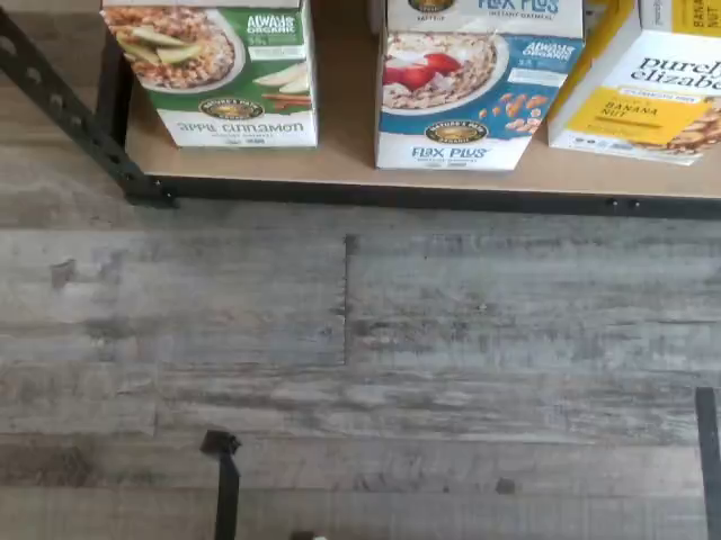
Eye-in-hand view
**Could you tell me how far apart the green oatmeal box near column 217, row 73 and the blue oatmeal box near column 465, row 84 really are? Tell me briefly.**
175 mm or so.

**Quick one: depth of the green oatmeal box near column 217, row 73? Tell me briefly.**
Roughly 484 mm.

